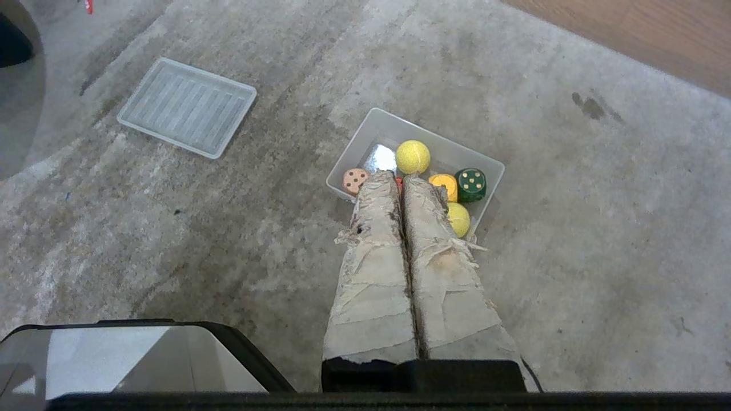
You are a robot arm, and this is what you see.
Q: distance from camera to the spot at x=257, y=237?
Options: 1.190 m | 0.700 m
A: 0.700 m
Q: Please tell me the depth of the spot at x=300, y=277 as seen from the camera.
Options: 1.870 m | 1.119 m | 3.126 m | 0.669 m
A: 0.669 m
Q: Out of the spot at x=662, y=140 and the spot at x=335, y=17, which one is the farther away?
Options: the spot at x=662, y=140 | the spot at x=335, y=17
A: the spot at x=335, y=17
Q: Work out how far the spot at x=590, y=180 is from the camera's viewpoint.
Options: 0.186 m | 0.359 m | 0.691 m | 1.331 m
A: 0.691 m
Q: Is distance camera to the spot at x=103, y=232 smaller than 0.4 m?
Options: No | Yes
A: No
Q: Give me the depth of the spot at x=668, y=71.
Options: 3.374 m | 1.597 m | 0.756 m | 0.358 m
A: 0.756 m
